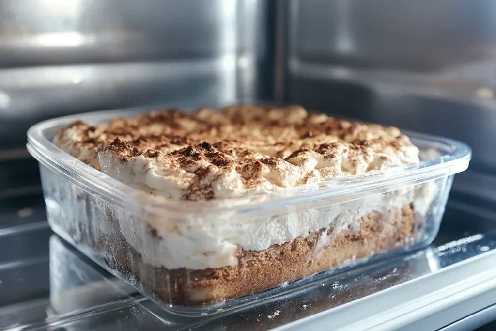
the white cream layer near (257, 231) depth (from camera):
45.0 cm
more distant: the glass baking dish near (232, 224) or the whipped cream topping near (233, 150):
the whipped cream topping
nearer of the spot at (486, 195) and the brown cake base near (268, 261):
the brown cake base near (268, 261)
closer to camera (the spot at (148, 60) vs the spot at (395, 158)):
the spot at (395, 158)
depth at the spot at (44, 54):
63.4 cm
dist the glass baking dish near (232, 224) to the spot at (486, 195):
24.3 cm
